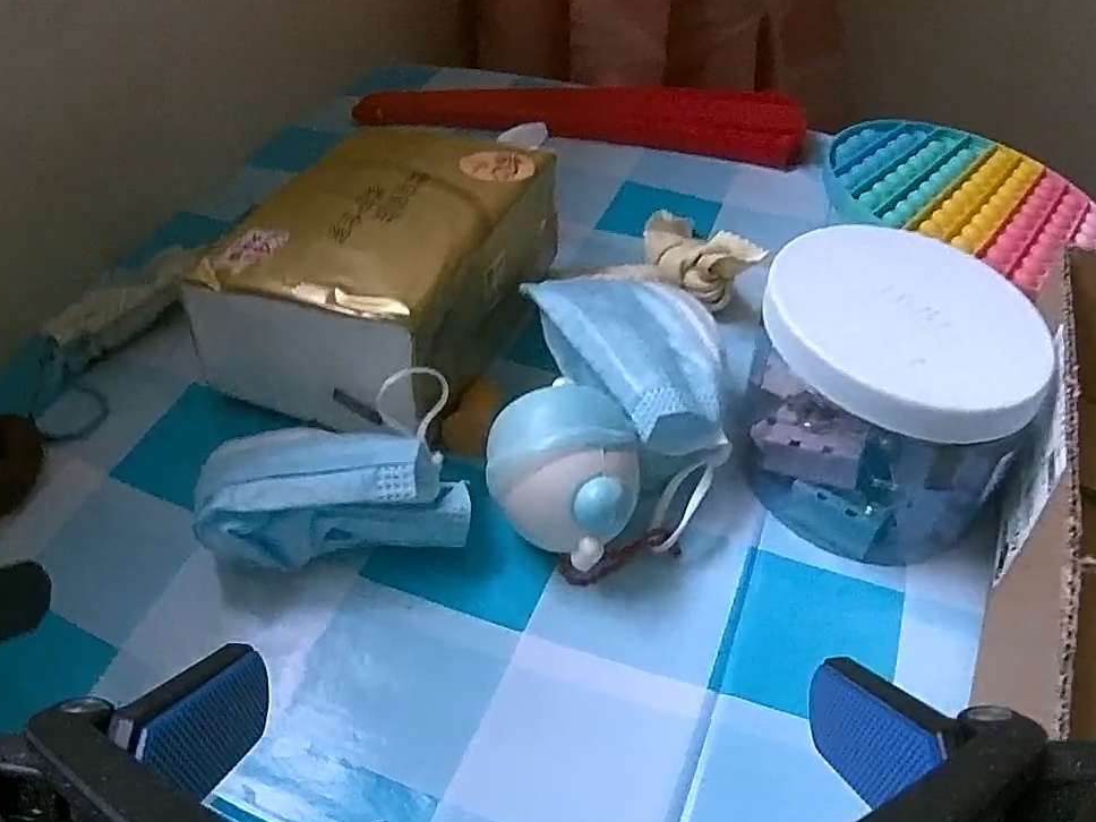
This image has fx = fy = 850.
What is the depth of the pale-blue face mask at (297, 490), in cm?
25.1
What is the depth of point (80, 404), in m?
0.300
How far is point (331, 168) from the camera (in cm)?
31.2
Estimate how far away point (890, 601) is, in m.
0.246
